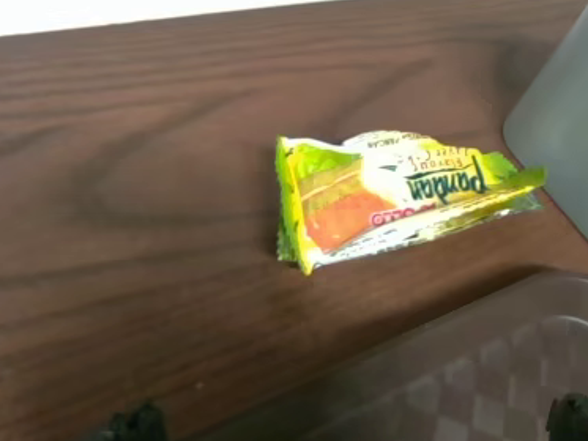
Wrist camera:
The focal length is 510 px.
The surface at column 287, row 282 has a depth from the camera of 7.9 inches.
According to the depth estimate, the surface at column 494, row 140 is 10.7 inches from the camera.
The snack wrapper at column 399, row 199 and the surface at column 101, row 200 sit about 4.8 inches from each other.
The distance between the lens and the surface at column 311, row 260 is 7.7 inches.
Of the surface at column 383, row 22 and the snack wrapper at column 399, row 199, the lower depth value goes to the snack wrapper at column 399, row 199.
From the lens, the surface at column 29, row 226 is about 7.9 inches away.
